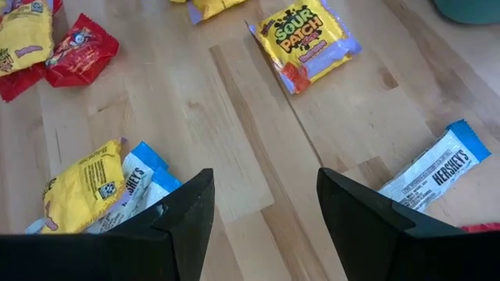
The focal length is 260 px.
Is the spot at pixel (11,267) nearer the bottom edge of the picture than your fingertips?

Yep.

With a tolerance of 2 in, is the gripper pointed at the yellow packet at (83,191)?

Nope.

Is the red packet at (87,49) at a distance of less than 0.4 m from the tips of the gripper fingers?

Yep.

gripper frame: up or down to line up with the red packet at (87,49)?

Up.

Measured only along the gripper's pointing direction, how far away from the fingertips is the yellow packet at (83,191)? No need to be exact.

6 cm.

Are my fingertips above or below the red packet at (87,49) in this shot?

Below.

